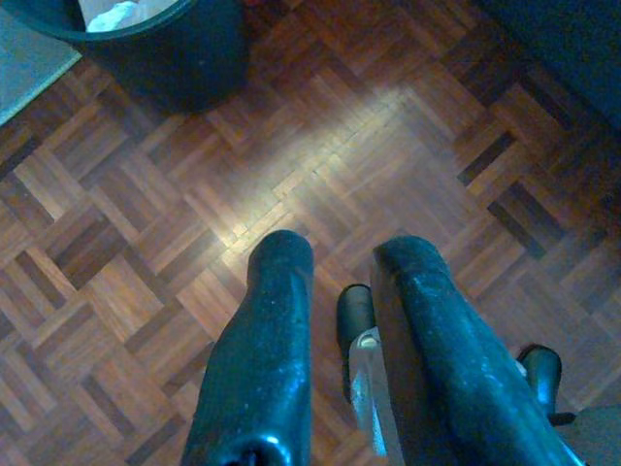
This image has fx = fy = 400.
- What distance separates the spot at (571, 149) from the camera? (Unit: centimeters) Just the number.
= 65.2
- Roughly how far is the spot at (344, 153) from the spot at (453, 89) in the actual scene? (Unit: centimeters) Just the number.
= 21.9
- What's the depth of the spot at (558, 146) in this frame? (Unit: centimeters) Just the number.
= 65.3
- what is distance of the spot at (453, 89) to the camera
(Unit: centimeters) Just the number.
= 67.1
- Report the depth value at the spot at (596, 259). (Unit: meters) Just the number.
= 0.633
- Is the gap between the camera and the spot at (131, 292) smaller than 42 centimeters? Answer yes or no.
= no
